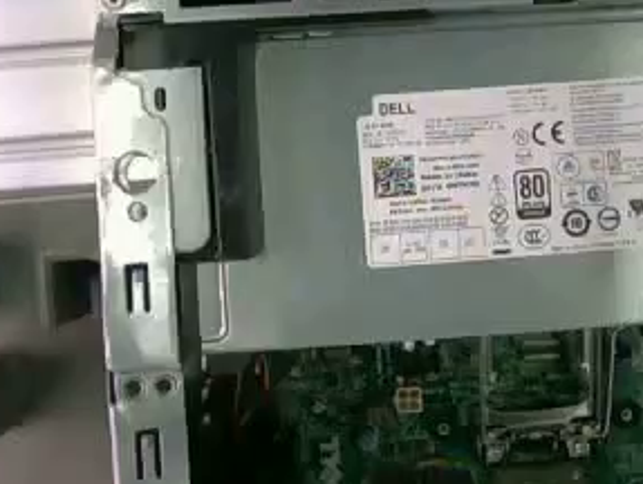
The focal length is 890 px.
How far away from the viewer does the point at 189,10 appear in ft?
0.684

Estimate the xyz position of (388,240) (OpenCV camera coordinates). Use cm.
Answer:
(1.7, -0.1, 22.0)

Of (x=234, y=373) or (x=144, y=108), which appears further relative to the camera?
(x=234, y=373)

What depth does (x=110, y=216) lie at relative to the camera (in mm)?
208

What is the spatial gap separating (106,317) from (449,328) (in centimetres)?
8.2

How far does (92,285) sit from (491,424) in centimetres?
16.8

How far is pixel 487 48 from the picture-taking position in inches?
8.51

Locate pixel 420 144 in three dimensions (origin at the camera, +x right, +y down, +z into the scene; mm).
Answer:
(24, -24, 218)

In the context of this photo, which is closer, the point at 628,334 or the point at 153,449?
the point at 153,449

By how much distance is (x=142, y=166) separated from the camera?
207 millimetres

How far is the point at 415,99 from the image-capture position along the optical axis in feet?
0.714

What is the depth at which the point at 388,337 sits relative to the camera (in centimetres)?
22.1

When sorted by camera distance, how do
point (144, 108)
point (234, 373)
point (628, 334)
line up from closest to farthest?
point (144, 108) < point (234, 373) < point (628, 334)

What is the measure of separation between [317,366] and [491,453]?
78 millimetres

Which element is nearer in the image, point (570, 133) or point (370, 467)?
point (570, 133)

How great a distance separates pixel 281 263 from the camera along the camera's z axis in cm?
22.0

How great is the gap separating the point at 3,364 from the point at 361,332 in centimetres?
20.8

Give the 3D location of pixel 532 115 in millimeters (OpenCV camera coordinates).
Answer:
(52, -31, 217)

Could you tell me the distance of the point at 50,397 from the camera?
0.378 metres

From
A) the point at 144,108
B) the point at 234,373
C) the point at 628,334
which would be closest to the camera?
the point at 144,108

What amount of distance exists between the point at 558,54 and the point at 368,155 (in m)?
0.054

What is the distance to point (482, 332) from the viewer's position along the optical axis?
0.723ft

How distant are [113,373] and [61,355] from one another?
0.591 ft
